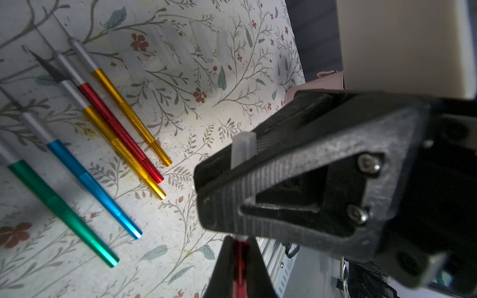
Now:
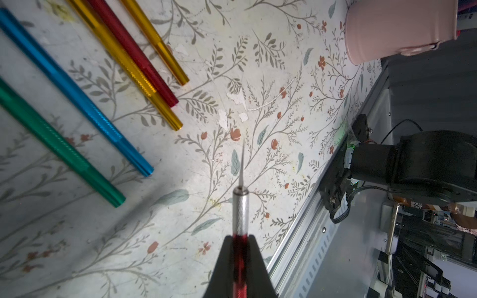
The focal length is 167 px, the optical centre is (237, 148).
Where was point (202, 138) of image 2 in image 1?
[179, 201]
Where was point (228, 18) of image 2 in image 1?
[200, 114]
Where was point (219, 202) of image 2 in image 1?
[192, 251]
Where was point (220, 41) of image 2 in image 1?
[194, 130]
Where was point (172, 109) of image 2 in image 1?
[158, 184]
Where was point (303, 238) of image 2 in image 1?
hidden
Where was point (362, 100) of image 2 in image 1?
hidden
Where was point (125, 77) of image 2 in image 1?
[126, 166]
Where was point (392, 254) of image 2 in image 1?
[347, 280]
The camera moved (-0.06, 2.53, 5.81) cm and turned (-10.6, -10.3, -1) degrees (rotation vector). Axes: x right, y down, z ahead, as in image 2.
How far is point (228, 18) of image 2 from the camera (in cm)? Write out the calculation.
Same point in image 1: (200, 114)
Lens distortion: small, but non-square pixels can throw off triangulation
Estimated depth: about 14.0 cm
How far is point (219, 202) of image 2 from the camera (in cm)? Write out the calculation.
Same point in image 1: (192, 251)
Lens distortion: small, but non-square pixels can throw off triangulation
Estimated depth: about 15.0 cm
